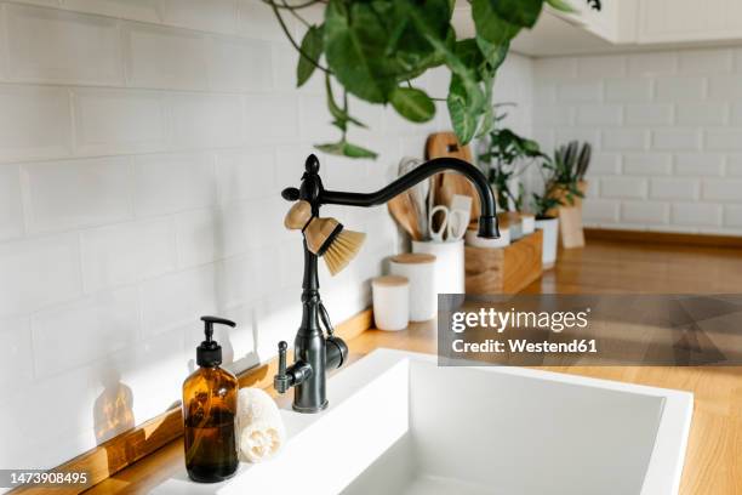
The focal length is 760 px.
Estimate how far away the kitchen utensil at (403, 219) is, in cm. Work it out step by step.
Edges: (398, 195), (416, 240)
True size ≈ 10.3 cm
Size in pixels = sqrt((416 - 398)^2 + (240 - 195)^2) = 48 px
Depth = focal length * true size / size in pixels = 760 * 10.3 / 48 = 163.1 cm
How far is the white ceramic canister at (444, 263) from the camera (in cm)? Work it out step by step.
Edges: (439, 241), (439, 293)
True size ≈ 10.9 cm
Size in pixels = 293 - 241 = 52 px
Depth = focal length * true size / size in pixels = 760 * 10.9 / 52 = 159.3 cm
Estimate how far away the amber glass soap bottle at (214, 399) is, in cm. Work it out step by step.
Edges: (211, 316), (210, 483)
True size ≈ 18.0 cm
Size in pixels = sqrt((211 - 210)^2 + (483 - 316)^2) = 167 px
Depth = focal length * true size / size in pixels = 760 * 18.0 / 167 = 81.9 cm
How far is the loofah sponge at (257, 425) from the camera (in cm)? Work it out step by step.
Edges: (253, 386), (256, 463)
True size ≈ 8.5 cm
Size in pixels = sqrt((256 - 253)^2 + (463 - 386)^2) = 77 px
Depth = focal length * true size / size in pixels = 760 * 8.5 / 77 = 83.9 cm
